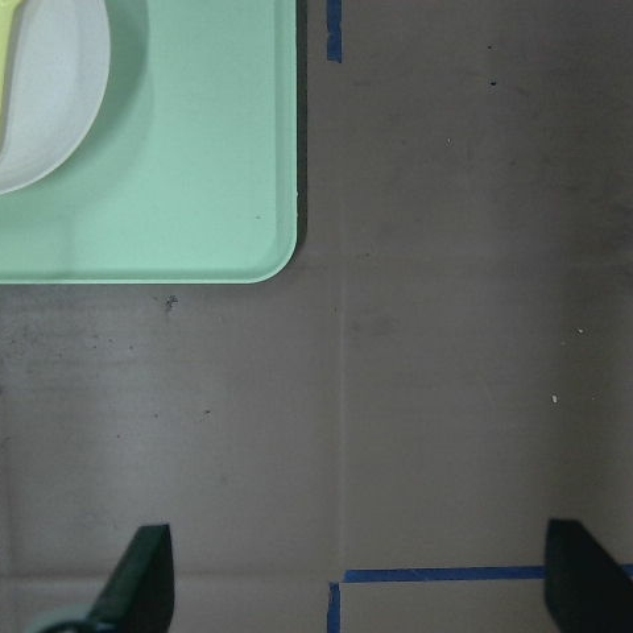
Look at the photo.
Would moving the gripper 40 centimetres in its pointing direction leave it still before the round off-white plate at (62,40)? Reply YES or NO. NO
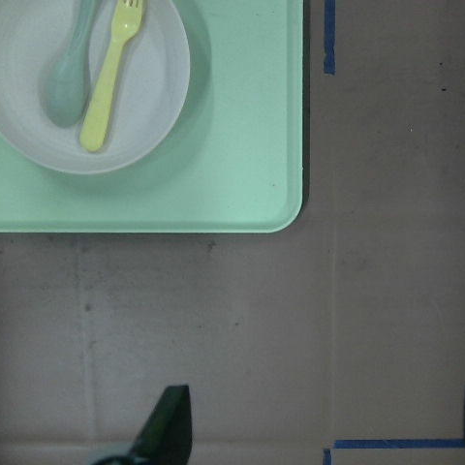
Would moving the gripper 50 centimetres in its pointing direction leave it still before the fork? Reply YES or NO. NO
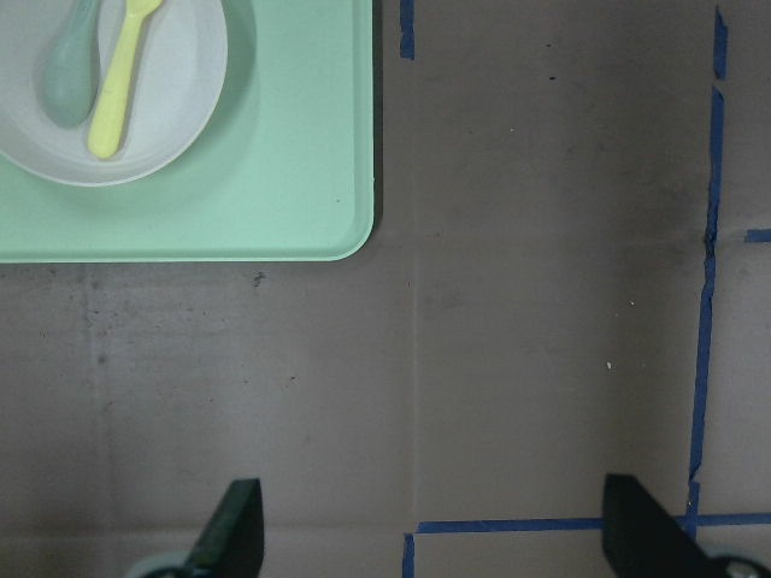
Would moving the gripper 50 centimetres in its pointing direction leave it still before the pale-yellow plastic fork? Reply YES or NO. NO
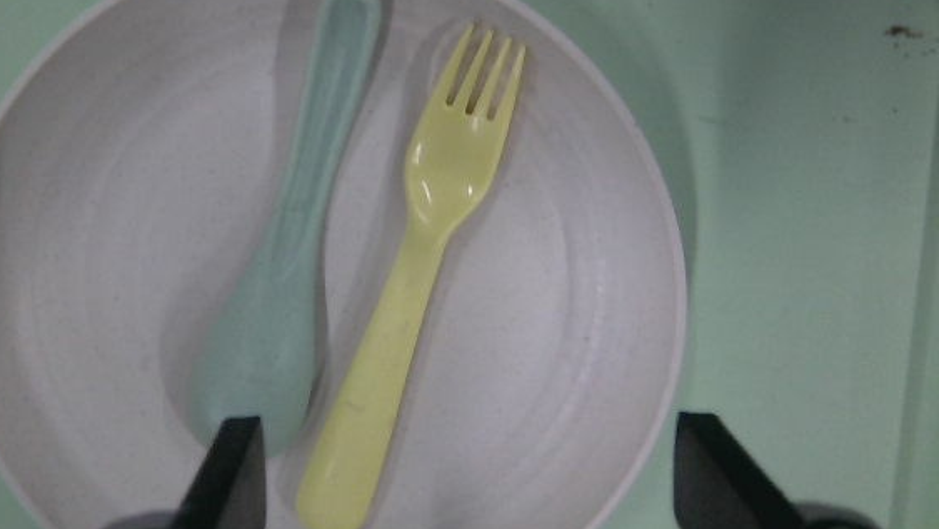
Would moving the gripper 13 centimetres in its pointing direction leave it still before the round off-white plate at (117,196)? Reply YES or NO. NO
